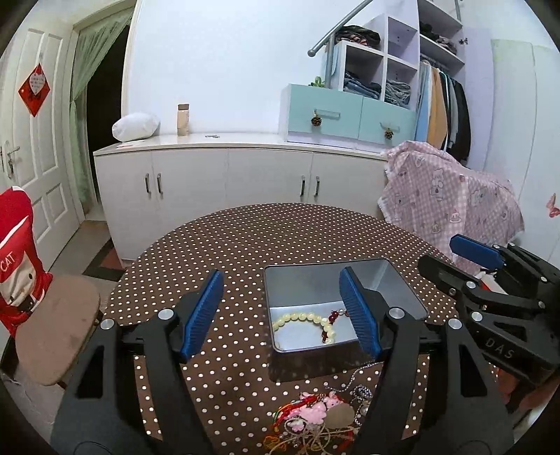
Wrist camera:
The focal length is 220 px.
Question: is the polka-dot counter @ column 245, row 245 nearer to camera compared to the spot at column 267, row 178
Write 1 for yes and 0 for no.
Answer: 1

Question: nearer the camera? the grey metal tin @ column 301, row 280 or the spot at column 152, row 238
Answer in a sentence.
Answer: It looks like the grey metal tin @ column 301, row 280 is nearer.

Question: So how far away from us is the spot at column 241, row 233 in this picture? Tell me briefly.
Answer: 0.371 meters.

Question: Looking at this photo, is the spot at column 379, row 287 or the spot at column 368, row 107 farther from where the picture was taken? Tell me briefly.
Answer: The spot at column 368, row 107.

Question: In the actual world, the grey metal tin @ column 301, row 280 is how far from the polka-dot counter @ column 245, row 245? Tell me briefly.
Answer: Looks like 0.149 meters.

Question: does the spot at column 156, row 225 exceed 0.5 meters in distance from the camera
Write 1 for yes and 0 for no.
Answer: 1

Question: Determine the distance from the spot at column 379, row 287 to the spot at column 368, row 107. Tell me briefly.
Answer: Just about 1.011 meters.

